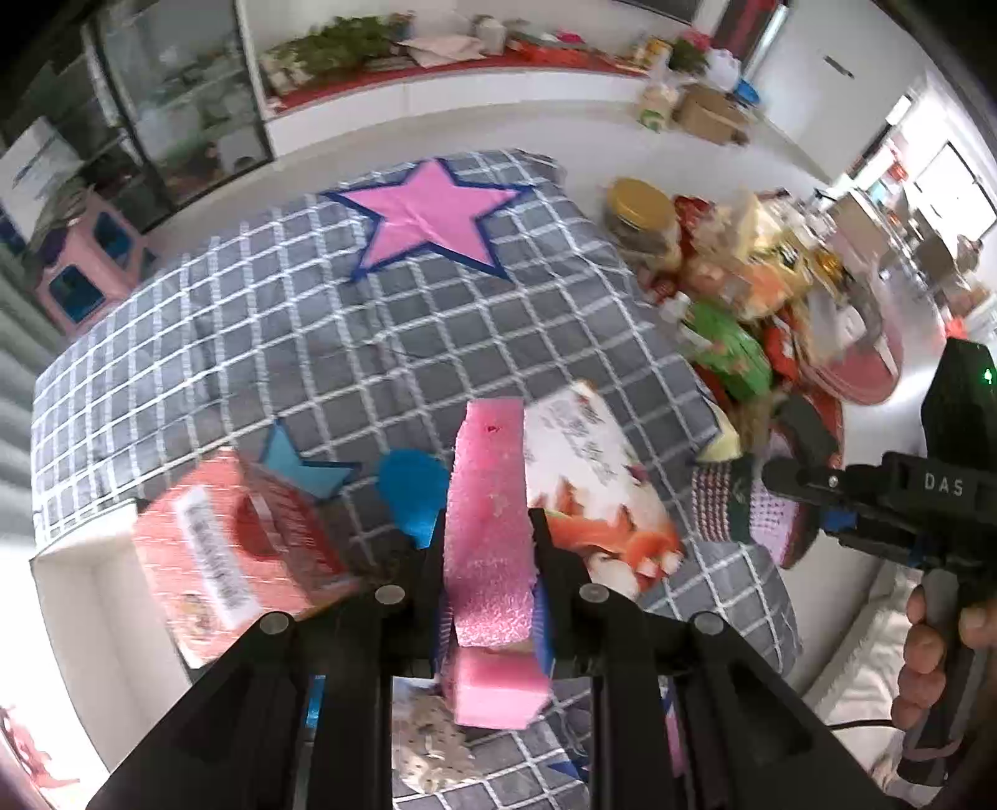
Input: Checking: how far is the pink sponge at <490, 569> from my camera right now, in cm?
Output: I'd estimate 8.3 cm.
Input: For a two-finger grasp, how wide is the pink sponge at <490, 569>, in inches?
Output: My estimate is 0.8 in.
